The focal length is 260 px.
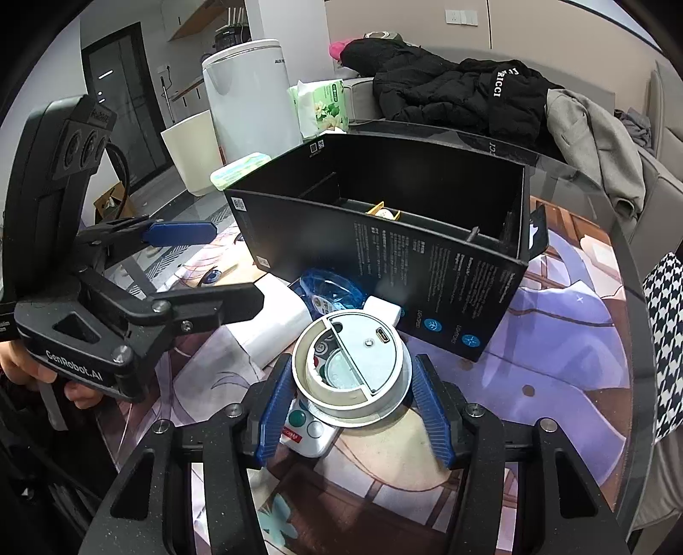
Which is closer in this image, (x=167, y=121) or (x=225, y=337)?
(x=225, y=337)

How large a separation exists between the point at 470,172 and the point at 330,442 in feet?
0.649

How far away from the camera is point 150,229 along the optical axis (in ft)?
0.470

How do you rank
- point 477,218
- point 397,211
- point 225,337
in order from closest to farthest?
1. point 225,337
2. point 477,218
3. point 397,211

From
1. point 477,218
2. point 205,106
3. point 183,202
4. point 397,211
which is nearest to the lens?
point 477,218

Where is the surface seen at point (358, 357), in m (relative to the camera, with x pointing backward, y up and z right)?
(-0.112, -0.027, 0.002)

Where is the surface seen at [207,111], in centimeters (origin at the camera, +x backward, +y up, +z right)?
(-27.0, 27.3, -21.7)

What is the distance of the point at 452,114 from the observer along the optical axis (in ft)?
2.050

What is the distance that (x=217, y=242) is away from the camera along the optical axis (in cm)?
24.1

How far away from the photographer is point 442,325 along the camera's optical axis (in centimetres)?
12.7

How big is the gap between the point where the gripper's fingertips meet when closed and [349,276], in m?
0.049

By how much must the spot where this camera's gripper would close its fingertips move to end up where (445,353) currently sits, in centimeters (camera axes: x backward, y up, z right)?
(-1.0, 0.4, 5.0)

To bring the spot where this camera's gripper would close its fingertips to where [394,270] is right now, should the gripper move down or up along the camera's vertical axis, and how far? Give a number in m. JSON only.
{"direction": "up", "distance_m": 0.048}

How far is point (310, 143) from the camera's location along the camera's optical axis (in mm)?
196

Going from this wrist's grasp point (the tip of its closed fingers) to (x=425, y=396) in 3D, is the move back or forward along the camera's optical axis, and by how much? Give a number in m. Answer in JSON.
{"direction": "back", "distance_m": 0.034}

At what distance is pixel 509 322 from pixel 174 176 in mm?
3085

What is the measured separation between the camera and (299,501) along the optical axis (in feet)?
0.310

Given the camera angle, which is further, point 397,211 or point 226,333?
point 397,211

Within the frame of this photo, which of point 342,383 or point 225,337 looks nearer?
point 342,383

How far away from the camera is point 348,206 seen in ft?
0.804

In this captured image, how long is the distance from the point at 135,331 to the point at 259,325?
71 millimetres

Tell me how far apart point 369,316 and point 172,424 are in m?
0.096

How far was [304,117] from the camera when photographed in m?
0.394

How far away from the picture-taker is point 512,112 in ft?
1.588

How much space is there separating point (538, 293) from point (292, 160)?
0.216 m

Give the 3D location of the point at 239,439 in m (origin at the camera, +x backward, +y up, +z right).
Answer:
(-0.066, -0.044, -0.035)

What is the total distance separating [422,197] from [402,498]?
213 millimetres
